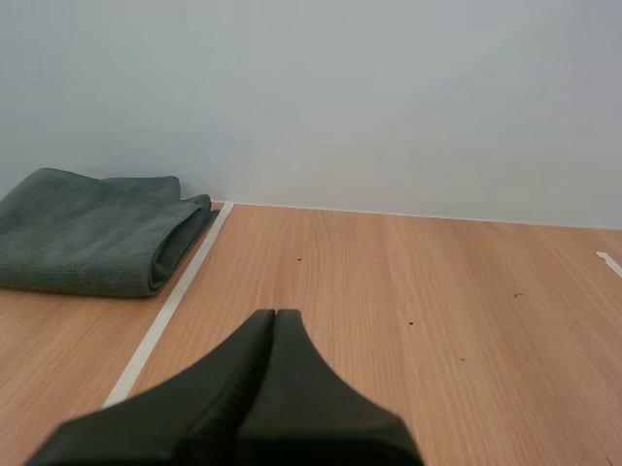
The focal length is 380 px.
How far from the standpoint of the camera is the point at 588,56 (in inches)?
14.88

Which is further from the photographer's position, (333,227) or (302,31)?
(333,227)

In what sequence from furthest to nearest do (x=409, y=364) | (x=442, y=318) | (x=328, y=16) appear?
1. (x=328, y=16)
2. (x=442, y=318)
3. (x=409, y=364)

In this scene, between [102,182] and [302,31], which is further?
[102,182]

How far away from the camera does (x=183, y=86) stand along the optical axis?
424 mm

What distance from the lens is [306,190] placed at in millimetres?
482

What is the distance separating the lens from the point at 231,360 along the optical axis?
0.08 metres

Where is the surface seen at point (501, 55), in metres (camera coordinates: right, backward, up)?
(0.189, -0.384, 0.180)

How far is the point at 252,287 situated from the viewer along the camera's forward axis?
0.35 m

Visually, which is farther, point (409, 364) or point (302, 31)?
point (302, 31)

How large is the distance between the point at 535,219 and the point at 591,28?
0.709 feet

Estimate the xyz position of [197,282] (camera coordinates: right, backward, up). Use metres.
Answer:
(-0.113, -0.356, -0.049)

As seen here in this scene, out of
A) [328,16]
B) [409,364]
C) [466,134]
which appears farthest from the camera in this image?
[466,134]

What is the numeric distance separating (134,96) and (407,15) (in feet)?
1.03

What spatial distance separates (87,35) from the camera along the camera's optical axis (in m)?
0.40

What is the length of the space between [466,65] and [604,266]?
263 millimetres

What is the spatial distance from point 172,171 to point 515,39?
0.41 m

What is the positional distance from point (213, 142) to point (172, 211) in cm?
10.3

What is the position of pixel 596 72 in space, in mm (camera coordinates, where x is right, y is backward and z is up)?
(286, -385, 164)

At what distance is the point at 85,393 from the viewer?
25.2cm

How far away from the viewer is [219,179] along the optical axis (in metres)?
0.48

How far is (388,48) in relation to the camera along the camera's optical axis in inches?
15.25

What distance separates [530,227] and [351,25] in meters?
0.33
